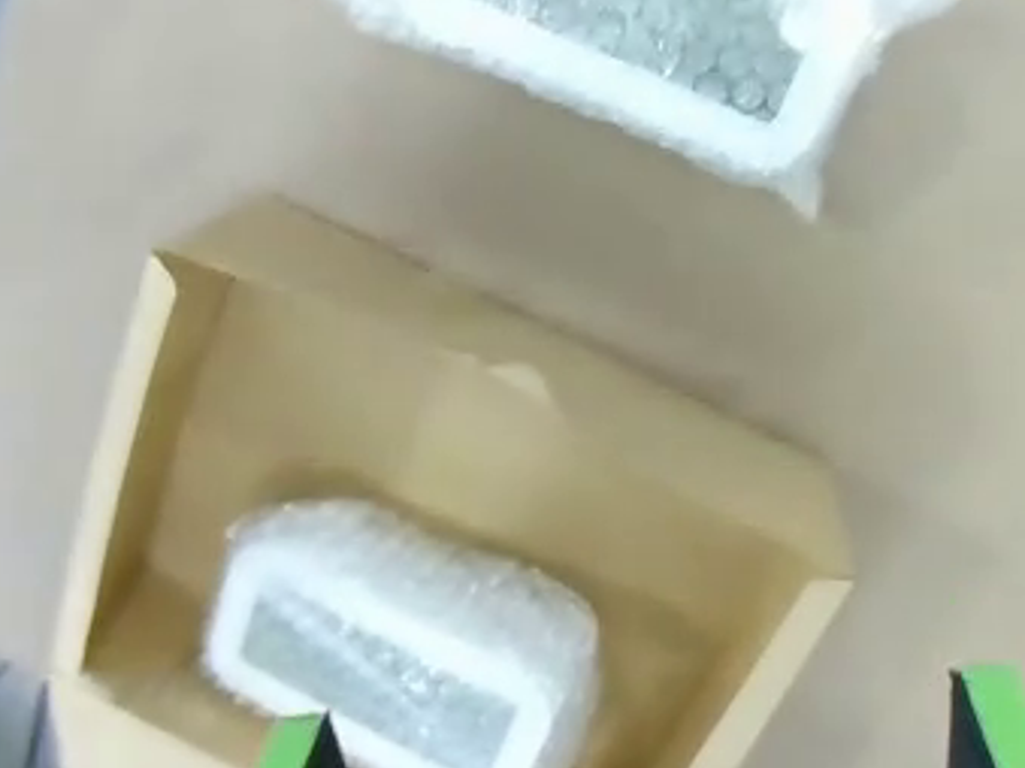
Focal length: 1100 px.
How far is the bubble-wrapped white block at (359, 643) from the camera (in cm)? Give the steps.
Physical size ≈ 15.0 cm
Edge pixels: (221, 588), (586, 734)
Size in pixels = sqrt((586 - 221)^2 + (734 - 588)^2) = 393 px
Distance = focal length * physical size / size in pixels = 1100 * 15.0 / 393 = 42.0 cm
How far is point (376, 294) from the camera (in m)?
0.35
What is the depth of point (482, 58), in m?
0.32
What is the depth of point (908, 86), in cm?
36.4
